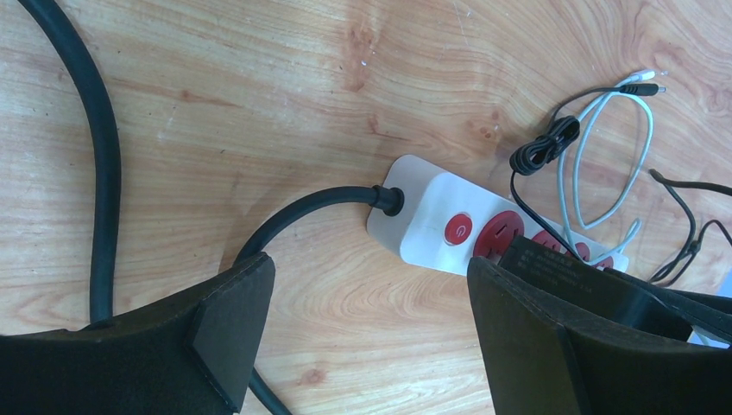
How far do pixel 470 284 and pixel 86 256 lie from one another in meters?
0.139

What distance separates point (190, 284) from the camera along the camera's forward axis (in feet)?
0.499

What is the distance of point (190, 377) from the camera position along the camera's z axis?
0.266ft

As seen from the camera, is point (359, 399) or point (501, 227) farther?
point (359, 399)

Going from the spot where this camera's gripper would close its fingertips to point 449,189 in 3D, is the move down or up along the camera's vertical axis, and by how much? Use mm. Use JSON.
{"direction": "up", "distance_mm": 28}

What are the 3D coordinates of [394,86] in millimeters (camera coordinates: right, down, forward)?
(10, -56, 166)

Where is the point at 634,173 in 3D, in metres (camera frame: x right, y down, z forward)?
(0.220, -0.032, 0.310)

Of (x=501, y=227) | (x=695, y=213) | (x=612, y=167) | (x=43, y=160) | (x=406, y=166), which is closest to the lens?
(x=43, y=160)

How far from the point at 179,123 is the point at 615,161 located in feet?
1.006

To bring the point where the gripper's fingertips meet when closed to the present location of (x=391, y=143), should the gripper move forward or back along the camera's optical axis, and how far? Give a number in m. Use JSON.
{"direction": "forward", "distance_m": 0.028}

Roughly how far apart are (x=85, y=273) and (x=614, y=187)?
35.2 centimetres

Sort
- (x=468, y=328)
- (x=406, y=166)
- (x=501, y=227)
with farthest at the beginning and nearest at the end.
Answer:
(x=468, y=328)
(x=501, y=227)
(x=406, y=166)

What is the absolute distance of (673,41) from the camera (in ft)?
0.885

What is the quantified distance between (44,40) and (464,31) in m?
0.158

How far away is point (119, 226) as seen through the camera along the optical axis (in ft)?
0.429

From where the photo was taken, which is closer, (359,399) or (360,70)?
(360,70)

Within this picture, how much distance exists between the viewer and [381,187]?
166 mm

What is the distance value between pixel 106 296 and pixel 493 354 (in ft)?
0.441

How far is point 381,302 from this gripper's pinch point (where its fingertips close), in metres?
0.073

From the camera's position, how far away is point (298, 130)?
15.1cm

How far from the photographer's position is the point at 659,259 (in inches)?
16.75

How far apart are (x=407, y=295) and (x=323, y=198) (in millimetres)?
97

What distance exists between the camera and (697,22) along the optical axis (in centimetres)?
27.7

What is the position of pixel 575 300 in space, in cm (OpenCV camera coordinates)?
(7.7, 3.4, 14.0)

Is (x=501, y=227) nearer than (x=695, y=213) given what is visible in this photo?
Yes

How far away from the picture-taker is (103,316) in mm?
133

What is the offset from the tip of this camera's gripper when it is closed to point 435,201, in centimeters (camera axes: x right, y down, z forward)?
(2.8, -2.3, 1.5)
